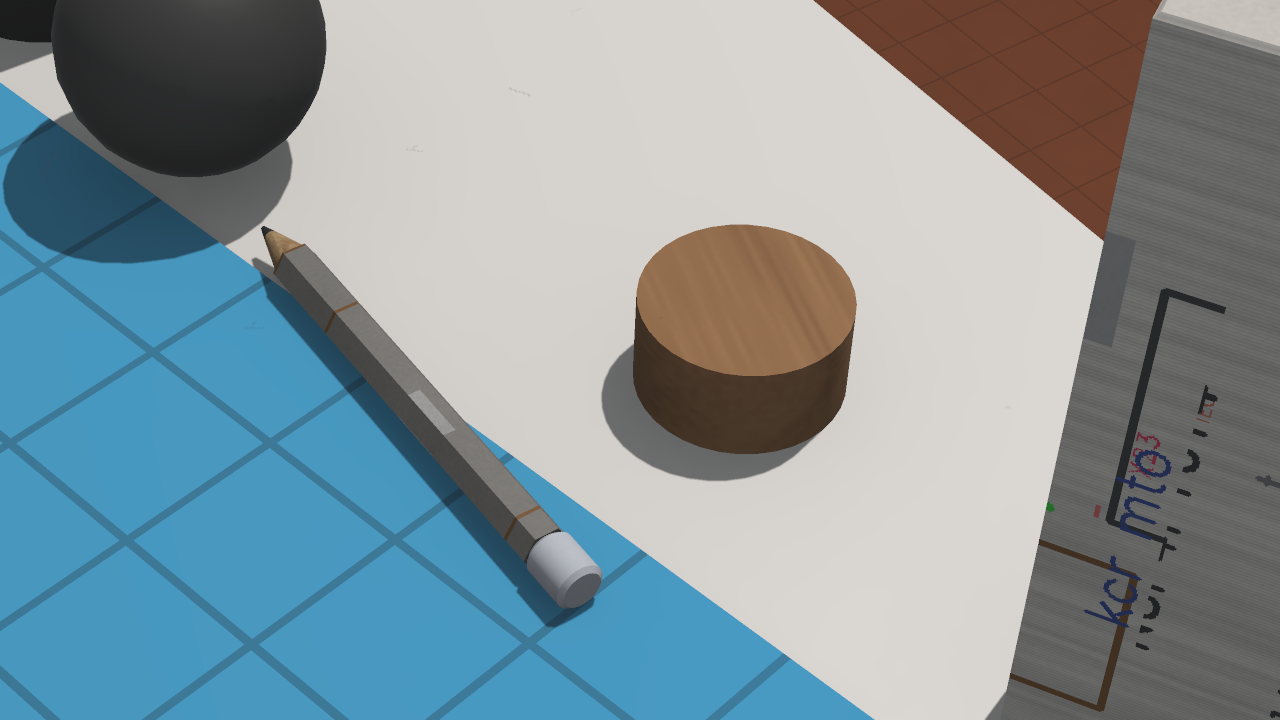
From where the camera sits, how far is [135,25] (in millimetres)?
516

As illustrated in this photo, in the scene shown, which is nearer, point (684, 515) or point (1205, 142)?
point (1205, 142)

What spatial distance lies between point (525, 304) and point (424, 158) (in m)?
0.051

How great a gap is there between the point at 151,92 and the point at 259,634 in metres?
0.119

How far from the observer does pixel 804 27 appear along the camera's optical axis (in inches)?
23.78

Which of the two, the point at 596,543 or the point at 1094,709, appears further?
the point at 596,543

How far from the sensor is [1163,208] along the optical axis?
34.3 cm

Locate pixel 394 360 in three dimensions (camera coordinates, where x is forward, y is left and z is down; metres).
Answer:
(0.506, 0.048, 0.000)

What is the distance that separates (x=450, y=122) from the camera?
575mm

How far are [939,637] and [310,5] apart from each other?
185 millimetres

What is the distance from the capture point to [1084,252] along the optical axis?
0.552m

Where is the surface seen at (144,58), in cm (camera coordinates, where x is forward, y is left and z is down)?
(51.7, 9.9, -6.0)

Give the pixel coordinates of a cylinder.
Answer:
[743,338]

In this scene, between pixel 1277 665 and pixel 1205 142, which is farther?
pixel 1277 665

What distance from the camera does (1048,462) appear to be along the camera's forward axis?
0.508 metres

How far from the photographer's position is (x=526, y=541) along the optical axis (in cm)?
47.6

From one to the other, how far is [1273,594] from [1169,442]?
30mm

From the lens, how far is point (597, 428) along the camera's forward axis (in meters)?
0.510
